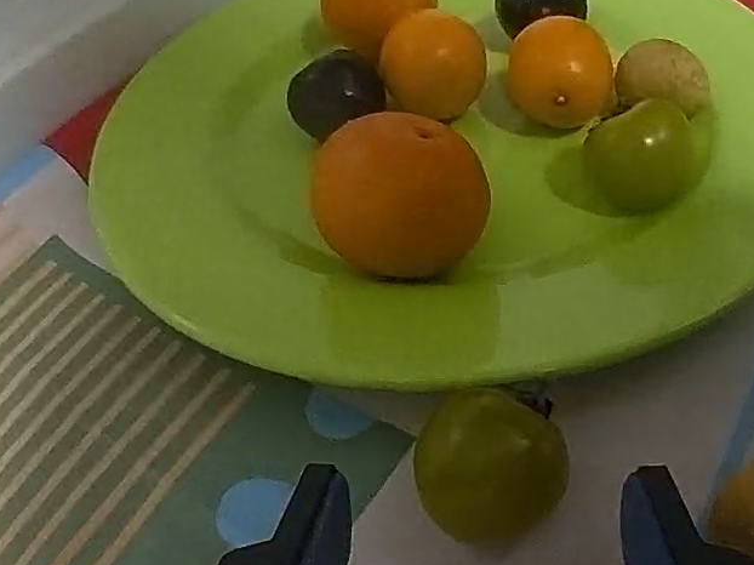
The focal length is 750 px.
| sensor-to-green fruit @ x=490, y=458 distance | 13 centimetres |
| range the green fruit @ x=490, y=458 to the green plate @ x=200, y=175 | 12 centimetres |
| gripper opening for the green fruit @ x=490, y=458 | 3 centimetres |
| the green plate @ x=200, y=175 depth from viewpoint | 20 centimetres |
